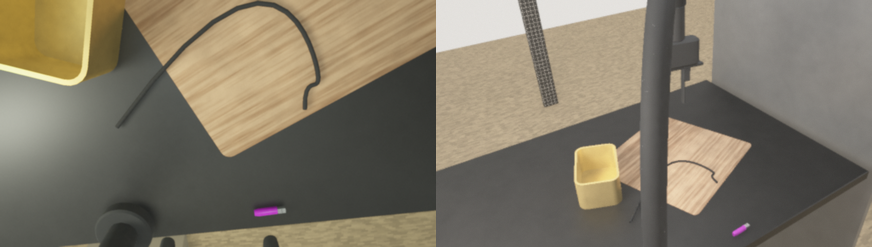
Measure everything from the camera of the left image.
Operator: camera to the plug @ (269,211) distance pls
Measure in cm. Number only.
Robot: 40.3
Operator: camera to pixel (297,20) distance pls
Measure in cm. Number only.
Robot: 31.7
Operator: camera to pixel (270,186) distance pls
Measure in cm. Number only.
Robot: 40.0
